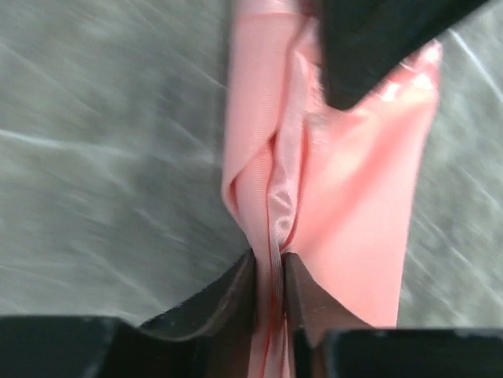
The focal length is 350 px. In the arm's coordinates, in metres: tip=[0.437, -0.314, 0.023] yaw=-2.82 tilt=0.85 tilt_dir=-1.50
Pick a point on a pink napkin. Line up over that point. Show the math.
Pink napkin: at (319, 180)
Where the gripper would land: (270, 261)
Gap right in the image ≈ 0.021 m
Gap up in the image ≈ 0.034 m
Image right, in the arm's axes = (cos(yaw), sin(yaw)) = (cos(-2.82), sin(-2.82)) = (-0.949, -0.316)
Image up, in the arm's axes = (-sin(yaw), cos(yaw)) = (0.316, -0.949)
Move = gap right * image right + gap up * image up = 0.021 * (-0.949, -0.316) + 0.034 * (0.316, -0.949) = (-0.009, -0.039) m
Target = tip + move = (0.437, -0.314) + (-0.009, -0.039) = (0.428, -0.353) m
Length of the move = sqrt((-0.009)^2 + (-0.039)^2) = 0.040 m
Lined up before moving (within 0.02 m)? 0.040 >= 0.02, so no
